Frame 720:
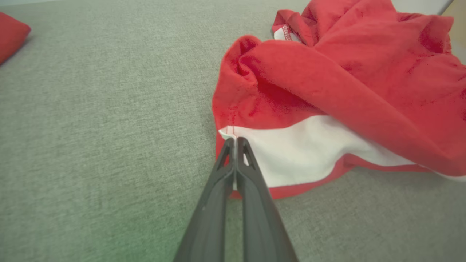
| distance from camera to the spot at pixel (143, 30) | 18.0 cm |
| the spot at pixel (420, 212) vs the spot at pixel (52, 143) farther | the spot at pixel (420, 212) |
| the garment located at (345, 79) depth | 10.5 cm |
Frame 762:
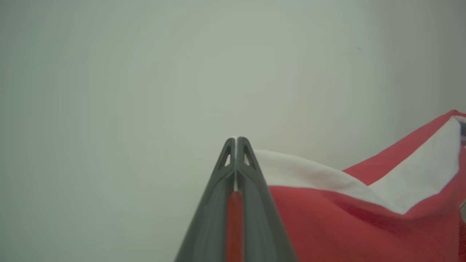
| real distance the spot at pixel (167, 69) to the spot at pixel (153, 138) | 15.1 cm |
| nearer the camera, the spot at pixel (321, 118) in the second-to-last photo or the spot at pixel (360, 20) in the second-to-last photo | the spot at pixel (321, 118) in the second-to-last photo |
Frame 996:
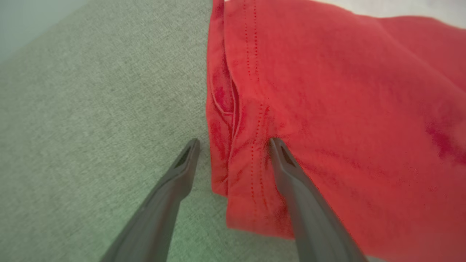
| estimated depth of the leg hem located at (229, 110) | 10.5 cm |
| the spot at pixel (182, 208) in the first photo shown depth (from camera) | 9.9 cm |
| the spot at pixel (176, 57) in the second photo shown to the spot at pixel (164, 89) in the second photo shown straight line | 7.5 cm |
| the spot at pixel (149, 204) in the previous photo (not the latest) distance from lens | 37.6 cm |
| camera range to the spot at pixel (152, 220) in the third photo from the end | 9.4 cm |
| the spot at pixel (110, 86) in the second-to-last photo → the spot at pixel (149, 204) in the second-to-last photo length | 25.3 cm |
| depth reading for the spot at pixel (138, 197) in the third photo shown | 10.0 cm |
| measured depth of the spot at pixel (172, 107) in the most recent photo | 11.0 cm |
